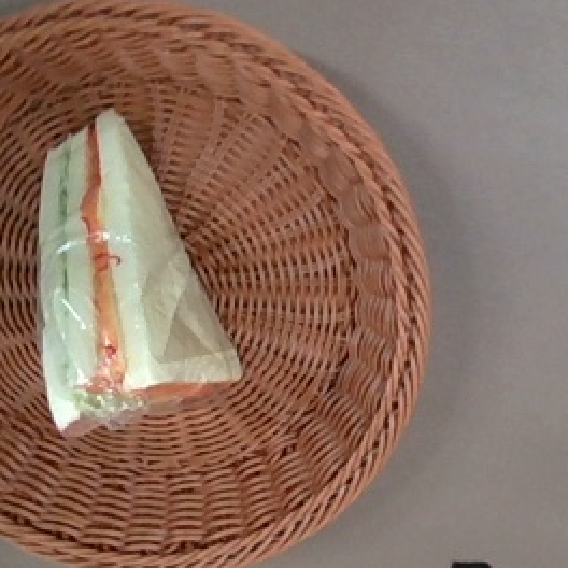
Input: Suppose the robot wants the sandwich to leave its view as fast as possible. Should it rotate the camera left or right?
Output: right
Input: When sorting by increasing size, is it an error if the basket near (304,390) comes earlier than the sandwich?
Output: yes
Input: Would it be wrong to call the sandwich the larger one compared with the basket near (304,390)?
Output: yes
